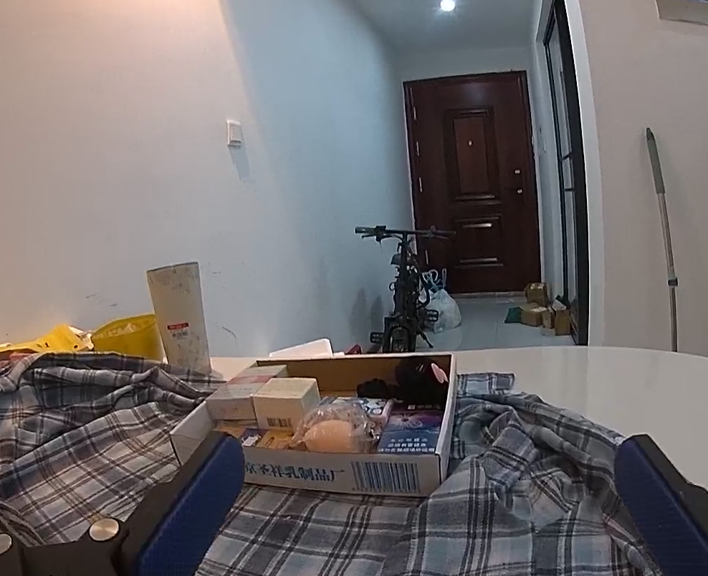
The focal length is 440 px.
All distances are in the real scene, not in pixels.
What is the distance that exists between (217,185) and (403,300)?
1508 millimetres

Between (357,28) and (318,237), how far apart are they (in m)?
1.72

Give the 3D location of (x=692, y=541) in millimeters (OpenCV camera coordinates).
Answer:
(62, 48, 54)

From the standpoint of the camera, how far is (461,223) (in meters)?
4.14

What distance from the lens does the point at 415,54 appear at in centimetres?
392.5

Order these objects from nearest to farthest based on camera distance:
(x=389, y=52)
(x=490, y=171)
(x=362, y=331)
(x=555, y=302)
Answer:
1. (x=362, y=331)
2. (x=555, y=302)
3. (x=389, y=52)
4. (x=490, y=171)

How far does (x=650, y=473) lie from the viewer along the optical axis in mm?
74

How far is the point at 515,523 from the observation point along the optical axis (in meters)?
0.23

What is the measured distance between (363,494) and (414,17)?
11.895ft

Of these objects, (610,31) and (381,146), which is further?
(381,146)

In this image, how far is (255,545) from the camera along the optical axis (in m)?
0.26

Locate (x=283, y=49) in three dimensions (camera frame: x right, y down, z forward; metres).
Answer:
(-0.362, -1.093, 1.816)

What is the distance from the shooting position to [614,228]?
1333 mm

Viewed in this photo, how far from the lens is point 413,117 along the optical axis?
161.23 inches

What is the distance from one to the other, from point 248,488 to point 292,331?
1580mm

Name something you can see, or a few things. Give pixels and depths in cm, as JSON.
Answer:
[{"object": "box", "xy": [349, 475], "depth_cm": 30.6}]

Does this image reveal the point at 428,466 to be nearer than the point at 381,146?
Yes

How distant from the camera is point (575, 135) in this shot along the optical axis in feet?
7.25
